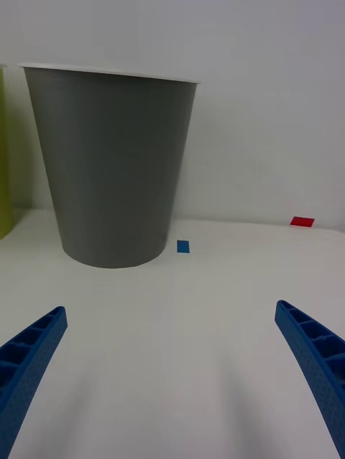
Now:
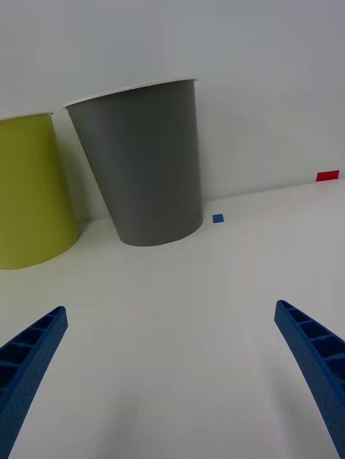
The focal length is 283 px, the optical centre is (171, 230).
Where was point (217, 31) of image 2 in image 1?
[234, 32]
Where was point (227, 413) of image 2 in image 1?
out of view
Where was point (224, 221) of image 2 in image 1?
[190, 252]
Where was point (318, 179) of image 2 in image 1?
[292, 223]
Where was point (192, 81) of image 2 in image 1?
[195, 85]
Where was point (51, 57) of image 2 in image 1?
out of view
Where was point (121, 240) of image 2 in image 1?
[64, 249]
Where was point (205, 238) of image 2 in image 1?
[165, 272]
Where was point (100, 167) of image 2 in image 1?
[54, 160]
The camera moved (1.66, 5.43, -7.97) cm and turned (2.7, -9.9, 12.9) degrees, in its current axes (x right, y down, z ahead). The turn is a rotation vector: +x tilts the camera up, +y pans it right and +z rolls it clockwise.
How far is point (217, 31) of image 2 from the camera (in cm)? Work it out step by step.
In image 1: (234, 32)
Lens distortion: small
Corrected for the turn = (234, 32) rotated by (-2.7, 9.9, -12.9) degrees = (238, 29)
Disparity in x = 238 - 217 = 21 px
Pixels from centre = 238 - 171 = 67 px
Depth = (focal length * move right - pixels from centre * move ahead) / disparity = (283 * 1.66 - 67 * (-7.97)) / 21 = (469.78 - (-533.99)) / 21 = 1003.77 / 21 = 47.8 cm
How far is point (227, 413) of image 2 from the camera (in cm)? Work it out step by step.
In image 1: out of view, so can't triangulate
Depth by eye ~ 19.6 cm
